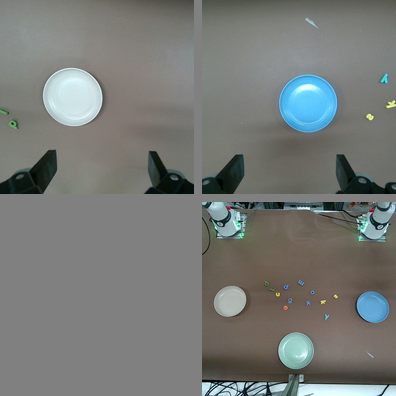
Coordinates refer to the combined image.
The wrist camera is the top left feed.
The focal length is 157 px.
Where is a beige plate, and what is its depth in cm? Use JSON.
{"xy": [72, 97], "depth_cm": 54.3}
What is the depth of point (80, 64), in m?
0.526
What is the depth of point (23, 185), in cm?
9.7
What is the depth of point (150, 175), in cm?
14.0
